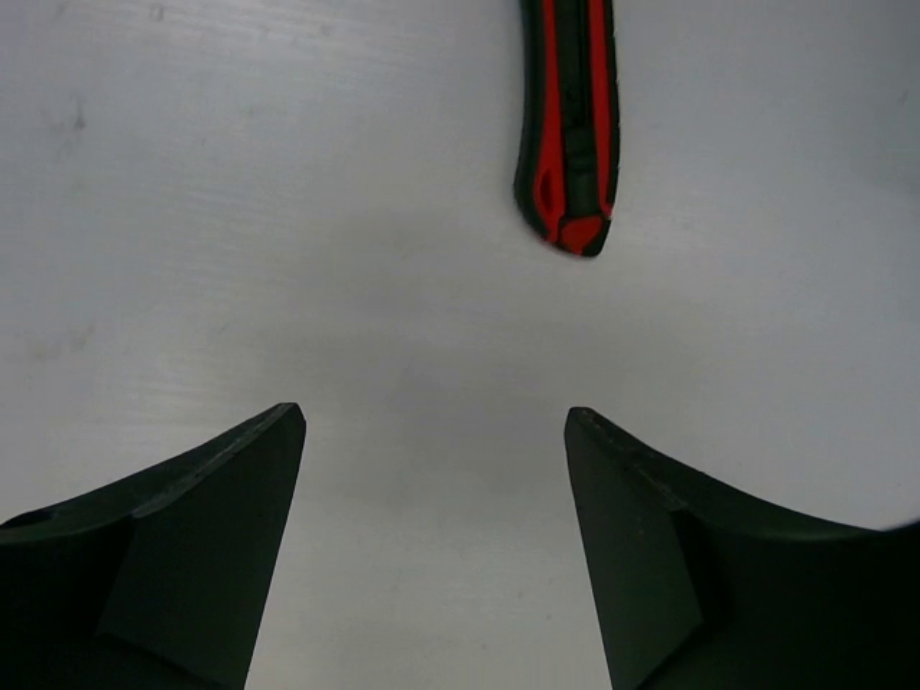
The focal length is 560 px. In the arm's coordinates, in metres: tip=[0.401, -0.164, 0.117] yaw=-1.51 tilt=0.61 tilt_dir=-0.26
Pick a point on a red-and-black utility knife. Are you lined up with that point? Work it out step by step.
Red-and-black utility knife: at (569, 143)
Where the gripper would land if it went straight down: (393, 326)
Error right in the picture ≈ 0.066 m
Error up in the picture ≈ 0.073 m
Picture right, in the arm's axes = (cos(yaw), sin(yaw)) = (cos(-1.51), sin(-1.51)) = (0.061, -0.998)
Picture up, in the arm's axes = (-sin(yaw), cos(yaw)) = (0.998, 0.061)
Move = error right × picture right + error up × picture up = 0.066 × (0.061, -0.998) + 0.073 × (0.998, 0.061) = (0.077, -0.061) m
Target = tip + move = (0.401, -0.164) + (0.077, -0.061) = (0.478, -0.225) m
Distance to move = √(0.077² + (-0.061)²) = 0.098 m
Lined up (within 0.02 m)? 0.098 ≥ 0.02, so no
